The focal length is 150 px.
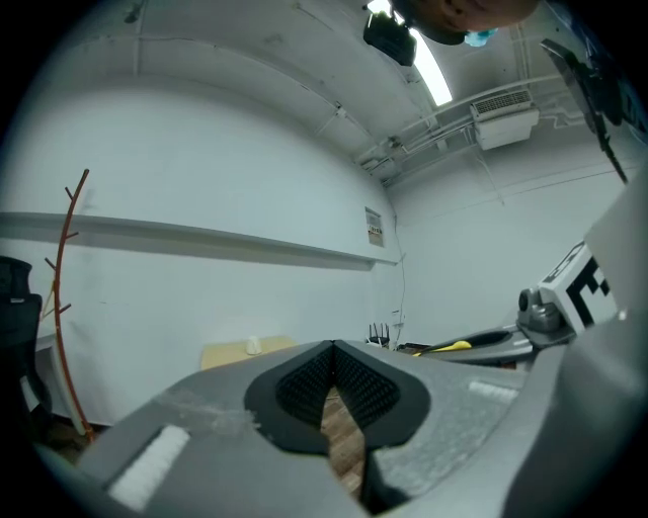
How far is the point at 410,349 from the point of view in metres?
1.978

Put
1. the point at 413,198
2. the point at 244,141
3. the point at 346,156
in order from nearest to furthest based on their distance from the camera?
the point at 244,141 < the point at 346,156 < the point at 413,198

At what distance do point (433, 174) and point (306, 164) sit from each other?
2.102 metres

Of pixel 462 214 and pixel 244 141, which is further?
pixel 462 214

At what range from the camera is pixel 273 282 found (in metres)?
1.178

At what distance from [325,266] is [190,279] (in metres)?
1.160

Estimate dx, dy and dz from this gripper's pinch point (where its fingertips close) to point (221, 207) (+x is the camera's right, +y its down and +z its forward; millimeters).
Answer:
(-695, -397, 750)

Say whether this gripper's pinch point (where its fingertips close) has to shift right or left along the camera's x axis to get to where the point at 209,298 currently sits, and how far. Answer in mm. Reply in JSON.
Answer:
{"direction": "left", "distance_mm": 782}

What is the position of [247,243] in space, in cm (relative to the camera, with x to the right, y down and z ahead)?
(-59.9, -12.9, 108.8)

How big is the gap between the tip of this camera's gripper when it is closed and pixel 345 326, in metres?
1.656

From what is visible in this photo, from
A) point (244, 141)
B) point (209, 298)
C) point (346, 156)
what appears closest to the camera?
point (209, 298)

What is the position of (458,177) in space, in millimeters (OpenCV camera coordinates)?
(2009, -1262, 1726)

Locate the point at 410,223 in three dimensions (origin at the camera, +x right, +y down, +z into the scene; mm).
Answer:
(1403, -618, 2317)

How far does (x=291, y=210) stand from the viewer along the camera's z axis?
121.3 cm

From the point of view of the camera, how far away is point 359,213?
6.130 feet

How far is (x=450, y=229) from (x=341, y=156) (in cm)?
187.7

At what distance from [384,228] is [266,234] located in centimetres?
180.2

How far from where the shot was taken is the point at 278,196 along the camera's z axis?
45.66 inches

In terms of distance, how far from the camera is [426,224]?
2116 mm

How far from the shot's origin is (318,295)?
1444 millimetres

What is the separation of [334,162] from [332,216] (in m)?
0.822

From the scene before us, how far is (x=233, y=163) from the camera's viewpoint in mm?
937

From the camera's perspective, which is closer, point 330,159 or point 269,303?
point 269,303

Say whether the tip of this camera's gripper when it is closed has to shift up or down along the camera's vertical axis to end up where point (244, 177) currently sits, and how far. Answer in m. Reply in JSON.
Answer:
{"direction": "up", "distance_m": 0.676}

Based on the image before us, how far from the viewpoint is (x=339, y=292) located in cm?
163.2

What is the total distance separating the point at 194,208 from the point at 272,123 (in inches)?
48.12

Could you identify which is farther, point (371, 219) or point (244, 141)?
point (371, 219)
